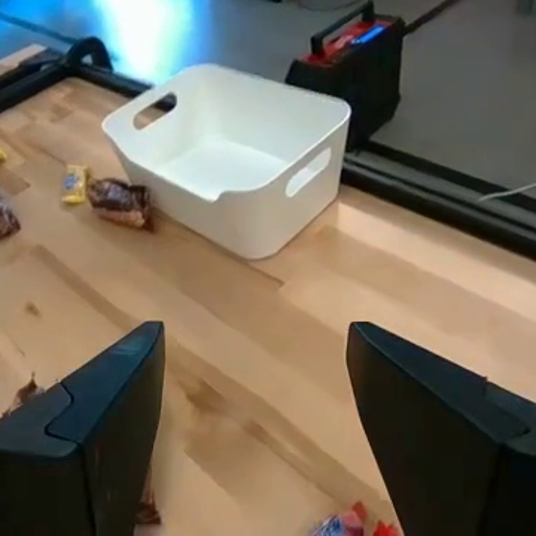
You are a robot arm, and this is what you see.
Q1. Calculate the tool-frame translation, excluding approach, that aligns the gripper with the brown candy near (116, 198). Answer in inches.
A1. Left by 4.3 inches, then down by 1.5 inches

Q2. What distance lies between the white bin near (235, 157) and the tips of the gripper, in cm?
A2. 41.3 centimetres

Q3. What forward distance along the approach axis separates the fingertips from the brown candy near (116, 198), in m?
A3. 0.345 metres

